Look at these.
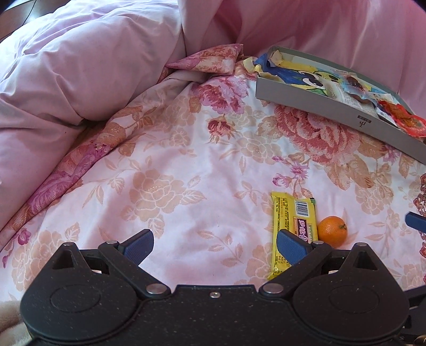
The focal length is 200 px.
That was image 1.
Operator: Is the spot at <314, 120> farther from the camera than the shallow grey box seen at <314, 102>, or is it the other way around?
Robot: spot at <314, 120>
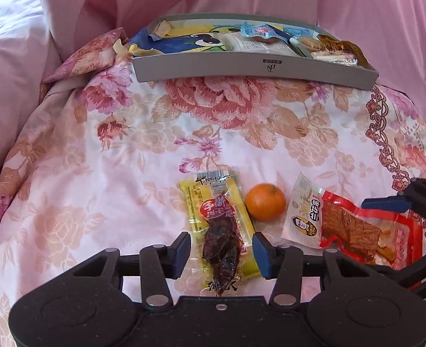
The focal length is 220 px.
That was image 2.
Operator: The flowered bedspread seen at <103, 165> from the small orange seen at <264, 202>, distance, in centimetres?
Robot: 17.8
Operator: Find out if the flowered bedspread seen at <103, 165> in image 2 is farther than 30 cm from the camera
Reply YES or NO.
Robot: NO
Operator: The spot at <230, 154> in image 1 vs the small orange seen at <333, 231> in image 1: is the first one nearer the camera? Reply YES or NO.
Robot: NO
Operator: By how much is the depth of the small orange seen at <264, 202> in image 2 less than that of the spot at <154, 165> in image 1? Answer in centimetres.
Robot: 5.9
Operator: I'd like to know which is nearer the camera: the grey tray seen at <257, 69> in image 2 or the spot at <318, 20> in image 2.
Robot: grey tray seen at <257, 69> in image 2
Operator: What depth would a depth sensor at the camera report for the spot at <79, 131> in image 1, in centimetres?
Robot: 26.9
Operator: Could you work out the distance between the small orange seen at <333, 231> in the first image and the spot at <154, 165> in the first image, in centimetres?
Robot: 21.9
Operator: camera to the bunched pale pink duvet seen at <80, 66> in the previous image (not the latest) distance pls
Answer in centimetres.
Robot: 18.4
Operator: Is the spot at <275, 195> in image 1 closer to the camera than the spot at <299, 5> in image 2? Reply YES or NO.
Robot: YES
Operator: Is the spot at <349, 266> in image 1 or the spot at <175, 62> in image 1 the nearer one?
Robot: spot at <349, 266> in image 1
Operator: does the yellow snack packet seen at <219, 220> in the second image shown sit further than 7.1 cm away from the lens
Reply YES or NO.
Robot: YES
